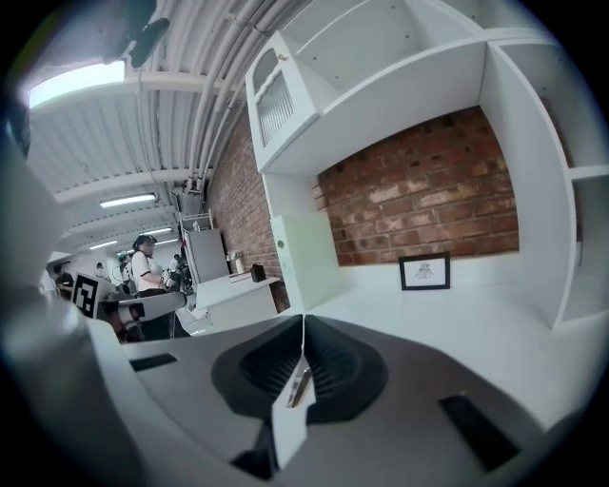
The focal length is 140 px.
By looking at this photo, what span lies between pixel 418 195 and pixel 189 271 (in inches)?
125.52

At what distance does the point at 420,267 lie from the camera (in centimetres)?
36.7

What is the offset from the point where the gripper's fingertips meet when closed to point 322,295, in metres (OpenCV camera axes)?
(0.061, 0.129, 0.400)

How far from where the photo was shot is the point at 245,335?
0.071 m

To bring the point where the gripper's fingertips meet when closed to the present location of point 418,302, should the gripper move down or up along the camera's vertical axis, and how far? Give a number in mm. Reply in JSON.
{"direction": "down", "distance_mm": 107}

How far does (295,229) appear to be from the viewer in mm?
458

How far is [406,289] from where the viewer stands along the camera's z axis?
1.317ft

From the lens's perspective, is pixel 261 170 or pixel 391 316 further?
pixel 261 170

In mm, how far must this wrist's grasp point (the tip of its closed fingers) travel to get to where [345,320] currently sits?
314

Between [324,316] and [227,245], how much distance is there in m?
2.194

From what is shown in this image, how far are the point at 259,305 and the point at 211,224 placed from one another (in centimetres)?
234.1

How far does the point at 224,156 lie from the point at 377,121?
85.03 inches

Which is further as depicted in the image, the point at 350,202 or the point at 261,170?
the point at 350,202

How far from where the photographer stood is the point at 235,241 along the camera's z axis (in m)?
1.806

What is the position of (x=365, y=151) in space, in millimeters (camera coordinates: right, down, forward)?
(235, -378, 494)

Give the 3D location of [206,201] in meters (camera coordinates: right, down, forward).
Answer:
(-2.473, -1.095, 3.035)

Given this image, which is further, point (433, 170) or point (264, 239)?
point (264, 239)

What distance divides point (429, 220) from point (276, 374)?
57.0cm

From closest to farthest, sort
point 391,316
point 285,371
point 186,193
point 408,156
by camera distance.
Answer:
point 285,371 < point 391,316 < point 408,156 < point 186,193

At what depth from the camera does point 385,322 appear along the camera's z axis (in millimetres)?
300

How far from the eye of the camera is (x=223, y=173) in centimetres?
179.2

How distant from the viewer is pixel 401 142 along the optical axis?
394 mm

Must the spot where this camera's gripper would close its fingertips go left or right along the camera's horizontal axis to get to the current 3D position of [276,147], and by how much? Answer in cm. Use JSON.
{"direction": "left", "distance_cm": 8.5}

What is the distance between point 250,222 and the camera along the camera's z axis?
1347mm

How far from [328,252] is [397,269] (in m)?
0.261

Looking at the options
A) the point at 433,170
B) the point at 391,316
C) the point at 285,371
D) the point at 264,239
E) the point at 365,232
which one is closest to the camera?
the point at 285,371

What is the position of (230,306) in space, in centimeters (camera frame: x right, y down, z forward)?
(-50.4, 40.3, 83.7)
